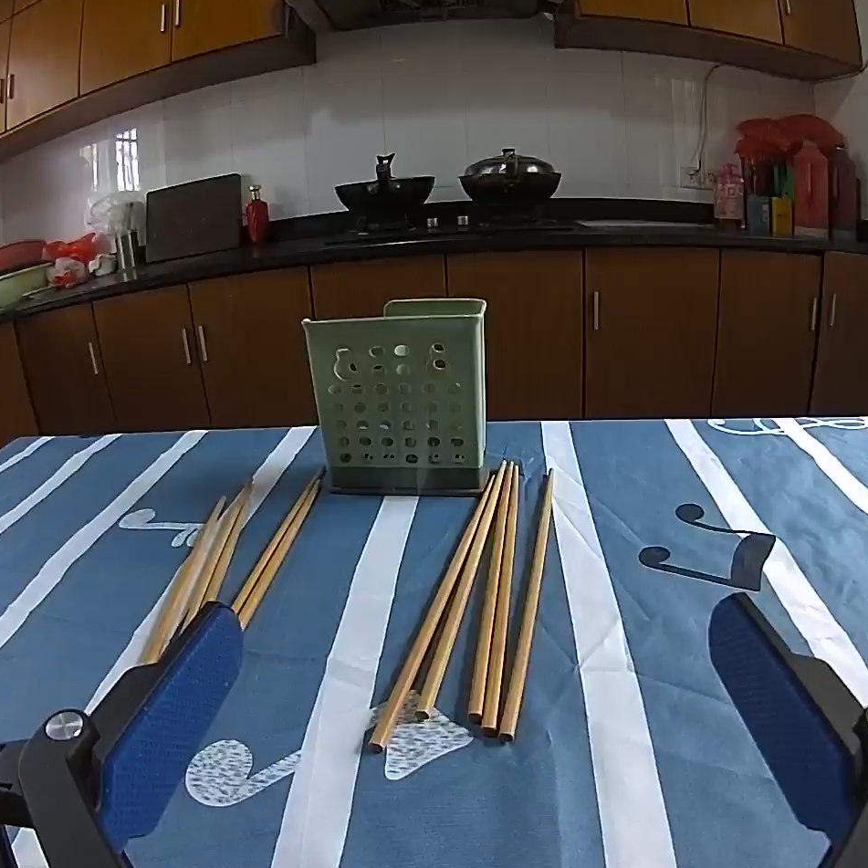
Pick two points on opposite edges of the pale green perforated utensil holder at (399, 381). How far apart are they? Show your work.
True size ≈ 12.8 cm
Opposite edges: (314, 397), (483, 395)
Apparent size = √((483 − 314)² + (397 − 395)²) = 169 px
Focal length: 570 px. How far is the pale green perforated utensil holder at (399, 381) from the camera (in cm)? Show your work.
Depth = focal length × true size ÷ apparent size = 570 × 12.8 ÷ 169 = 43.2 cm
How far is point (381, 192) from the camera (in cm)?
150.1
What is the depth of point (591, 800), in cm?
19.5
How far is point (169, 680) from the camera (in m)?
0.078
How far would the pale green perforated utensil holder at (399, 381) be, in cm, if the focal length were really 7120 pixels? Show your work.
Depth = focal length × true size ÷ apparent size = 7120 × 12.8 ÷ 169 = 539.3 cm
